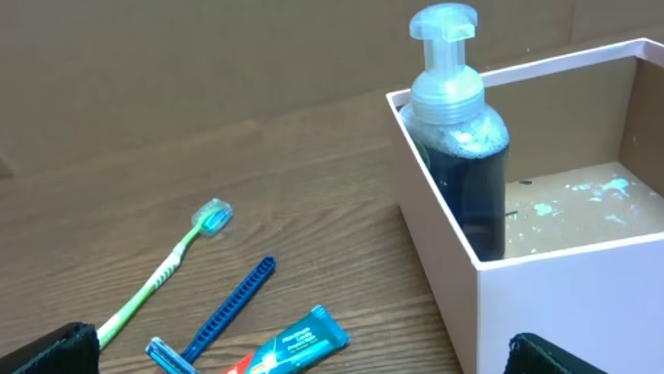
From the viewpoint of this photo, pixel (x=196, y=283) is 34 centimeters away.
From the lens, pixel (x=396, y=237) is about 34 centimeters away.
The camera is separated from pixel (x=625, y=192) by 34 centimeters.
